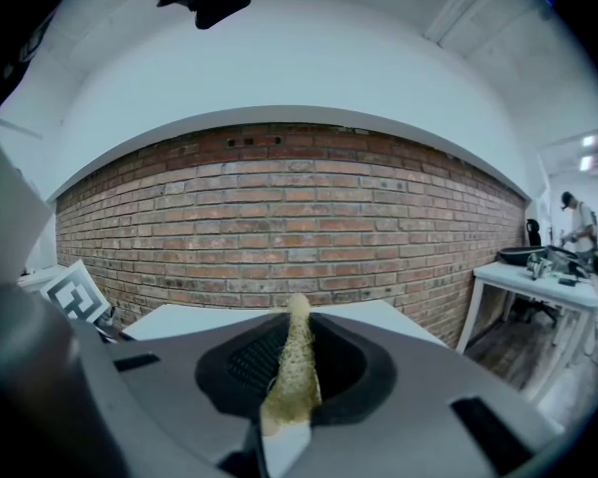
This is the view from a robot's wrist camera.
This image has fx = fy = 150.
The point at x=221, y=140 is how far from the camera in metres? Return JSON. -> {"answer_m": 0.528}
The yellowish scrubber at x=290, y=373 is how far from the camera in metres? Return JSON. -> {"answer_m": 0.078}
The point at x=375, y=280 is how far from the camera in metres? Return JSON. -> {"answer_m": 0.595}
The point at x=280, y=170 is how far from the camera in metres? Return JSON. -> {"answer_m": 0.552}
